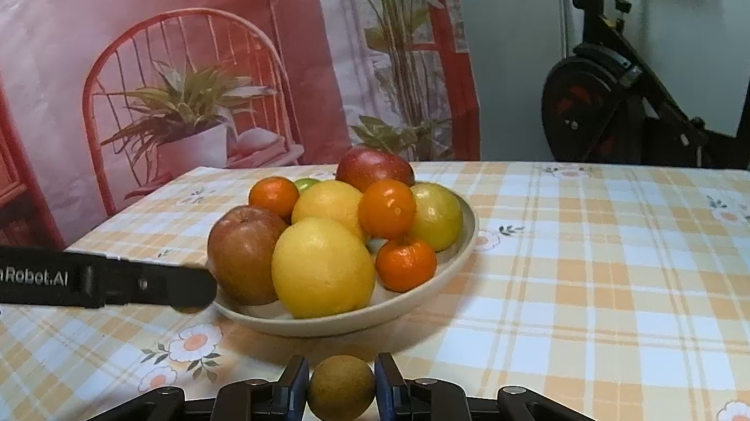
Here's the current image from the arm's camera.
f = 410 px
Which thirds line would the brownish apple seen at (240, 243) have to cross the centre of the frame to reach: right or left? right
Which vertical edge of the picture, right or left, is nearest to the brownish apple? left
